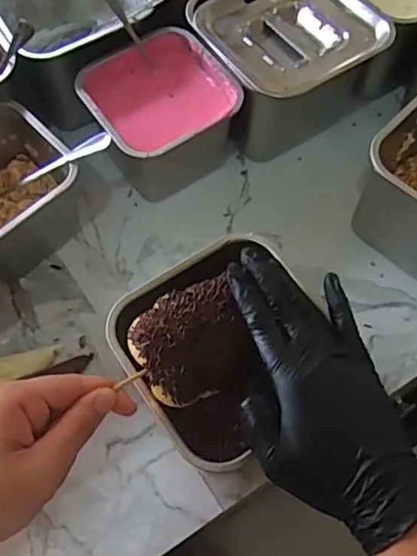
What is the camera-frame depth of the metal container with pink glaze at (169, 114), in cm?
53.2
